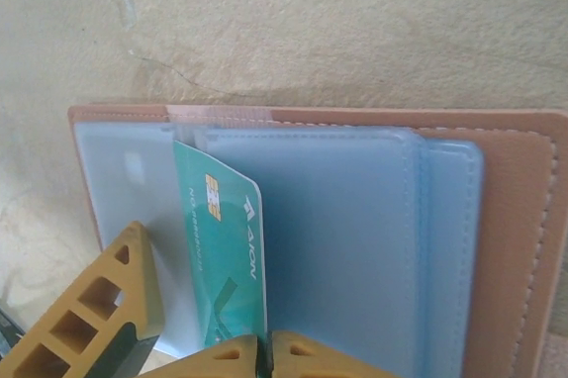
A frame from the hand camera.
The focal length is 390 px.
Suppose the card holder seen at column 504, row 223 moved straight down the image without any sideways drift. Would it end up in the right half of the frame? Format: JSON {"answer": "yes"}
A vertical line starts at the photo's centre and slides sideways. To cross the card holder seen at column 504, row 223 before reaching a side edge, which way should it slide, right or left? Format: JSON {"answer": "right"}
